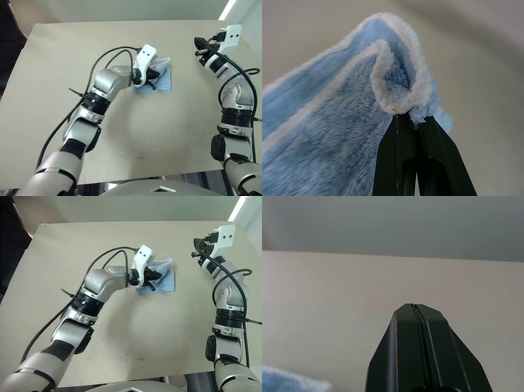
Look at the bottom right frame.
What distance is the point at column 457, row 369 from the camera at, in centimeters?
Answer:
From the viewpoint of this photo, the point at column 457, row 369 is 6.2 cm away.
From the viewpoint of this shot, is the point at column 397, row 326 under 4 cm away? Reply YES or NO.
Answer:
NO
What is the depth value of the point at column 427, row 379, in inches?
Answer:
The point at column 427, row 379 is at a depth of 2.4 in.
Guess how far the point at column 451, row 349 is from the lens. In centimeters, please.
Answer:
Measured from the camera, the point at column 451, row 349 is 6.6 cm away.
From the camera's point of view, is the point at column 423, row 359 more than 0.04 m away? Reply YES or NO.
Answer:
YES
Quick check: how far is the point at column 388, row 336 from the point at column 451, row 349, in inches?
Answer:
The distance of the point at column 388, row 336 from the point at column 451, row 349 is about 0.7 in.
